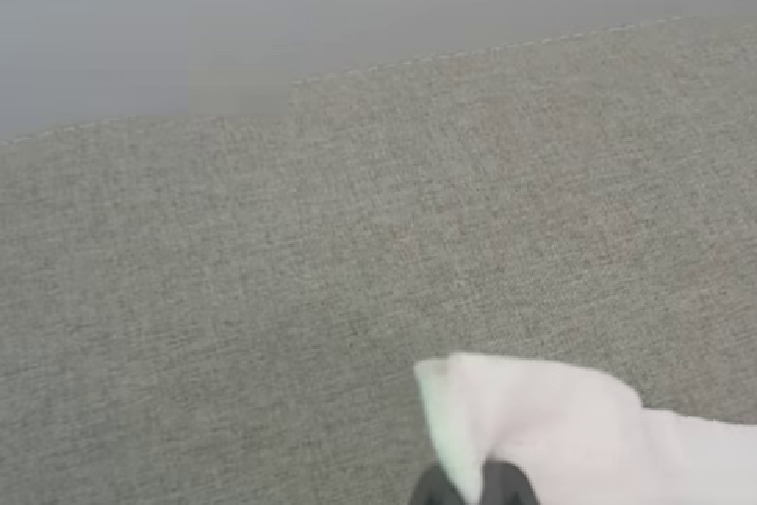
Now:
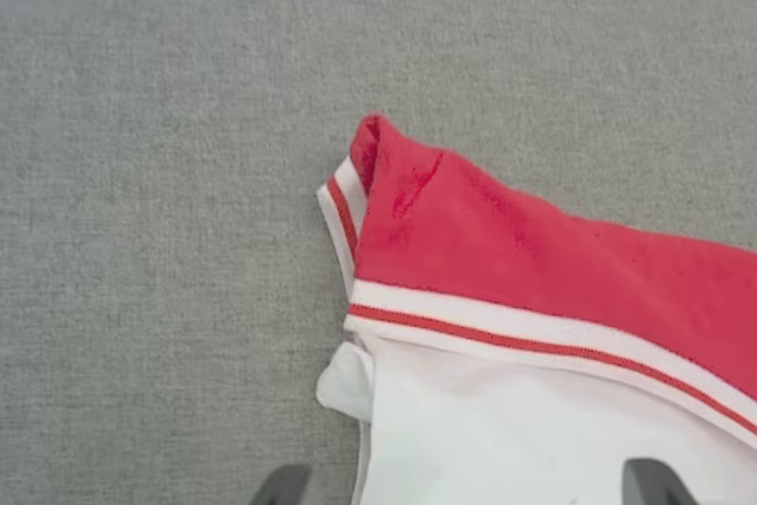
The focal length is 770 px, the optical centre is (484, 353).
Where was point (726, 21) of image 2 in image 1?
out of view
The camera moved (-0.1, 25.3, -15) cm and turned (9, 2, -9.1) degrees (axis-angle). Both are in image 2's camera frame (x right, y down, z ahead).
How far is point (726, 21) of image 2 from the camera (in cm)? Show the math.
Match in image 1: out of view, so can't triangulate
Depth by eye ≈ 34.9 cm
